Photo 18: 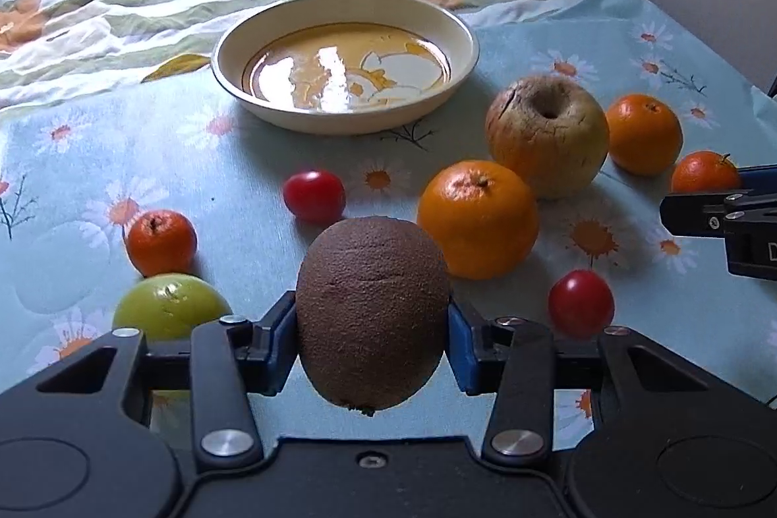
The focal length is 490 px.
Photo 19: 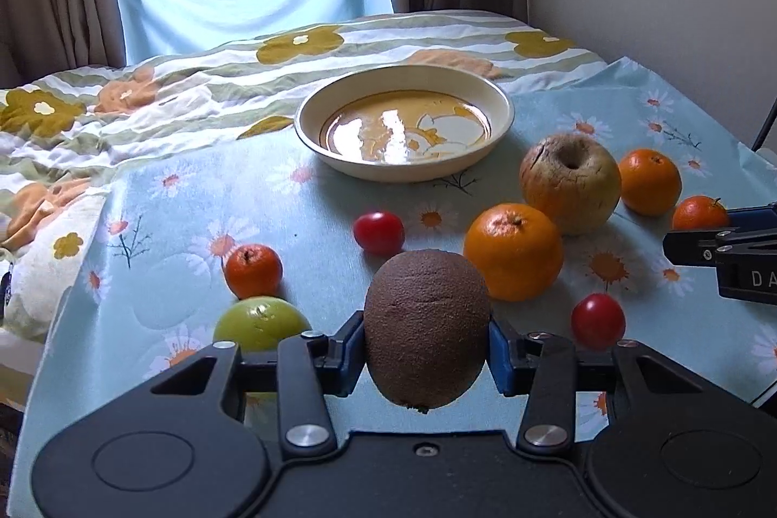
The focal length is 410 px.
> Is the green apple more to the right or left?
Left.
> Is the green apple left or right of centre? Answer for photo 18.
Left.
